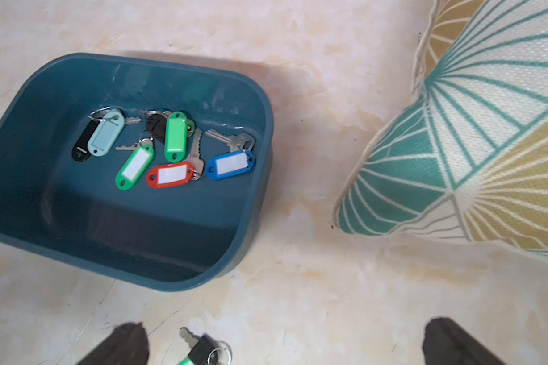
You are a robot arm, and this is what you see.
### which way from the red tag seen at (171, 175) is the gripper in the image, left or right?
Options: left | right
right

### Does the pillow seen at (546, 97) need moving right or left to be centred horizontally in the frame?
Options: right | left
left

### Straight-line from the fingertips, is the blue tag seen at (231, 163) further than 90 mm away?
Options: Yes | No
Yes

### Would a robot that picked up the box seen at (28, 197) and carried it to the pillow seen at (546, 97) need to move it farther from the camera or closer to the camera?
Options: farther | closer
closer

### Which way do we move the box seen at (28, 197) to line it up with the gripper, right or left in the photo?
Options: right | left
right

### What depth direction, closer to the camera or farther from it, takes the red tag seen at (171, 175) to the pillow seen at (546, 97)?
Options: farther | closer
closer

